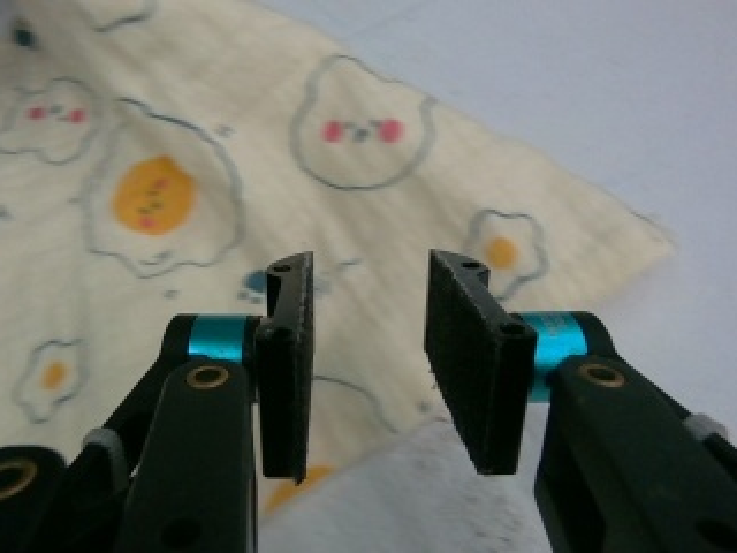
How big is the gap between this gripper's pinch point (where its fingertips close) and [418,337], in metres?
0.063

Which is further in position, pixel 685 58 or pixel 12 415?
pixel 685 58

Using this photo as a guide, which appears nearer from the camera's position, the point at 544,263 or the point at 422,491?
the point at 422,491

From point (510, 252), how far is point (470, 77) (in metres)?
0.092

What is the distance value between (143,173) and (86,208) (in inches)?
1.08

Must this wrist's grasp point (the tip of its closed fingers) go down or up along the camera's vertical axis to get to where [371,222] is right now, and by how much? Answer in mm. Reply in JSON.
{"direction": "up", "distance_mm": 27}

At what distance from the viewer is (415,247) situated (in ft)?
0.616

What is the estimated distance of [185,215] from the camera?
19.4cm

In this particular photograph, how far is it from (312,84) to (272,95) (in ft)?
0.062

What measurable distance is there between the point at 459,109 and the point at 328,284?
0.101 meters

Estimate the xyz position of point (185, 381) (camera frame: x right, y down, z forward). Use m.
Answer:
(-0.025, 0.014, 0.066)

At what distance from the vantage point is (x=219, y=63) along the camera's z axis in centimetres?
23.6

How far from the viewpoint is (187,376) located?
2.64 inches

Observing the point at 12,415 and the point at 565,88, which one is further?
the point at 565,88

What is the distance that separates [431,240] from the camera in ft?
0.620

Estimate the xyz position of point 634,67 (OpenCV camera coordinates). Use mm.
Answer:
(117, -92, 232)

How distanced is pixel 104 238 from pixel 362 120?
0.118 m

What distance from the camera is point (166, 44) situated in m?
0.243

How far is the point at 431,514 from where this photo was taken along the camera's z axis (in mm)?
146

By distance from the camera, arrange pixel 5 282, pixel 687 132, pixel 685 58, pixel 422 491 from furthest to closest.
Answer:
1. pixel 685 58
2. pixel 687 132
3. pixel 5 282
4. pixel 422 491

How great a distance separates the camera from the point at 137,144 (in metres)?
0.212

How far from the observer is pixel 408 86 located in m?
0.228

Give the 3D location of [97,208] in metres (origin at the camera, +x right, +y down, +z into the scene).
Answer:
(-0.111, -0.028, 0.196)

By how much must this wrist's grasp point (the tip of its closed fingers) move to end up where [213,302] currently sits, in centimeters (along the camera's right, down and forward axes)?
(-5.4, 0.3, 6.4)

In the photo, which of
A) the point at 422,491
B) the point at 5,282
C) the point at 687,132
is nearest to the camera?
the point at 422,491

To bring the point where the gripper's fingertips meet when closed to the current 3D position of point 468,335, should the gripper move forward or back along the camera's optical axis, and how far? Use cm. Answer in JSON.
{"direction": "back", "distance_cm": 2.8}

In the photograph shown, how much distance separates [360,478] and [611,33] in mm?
228
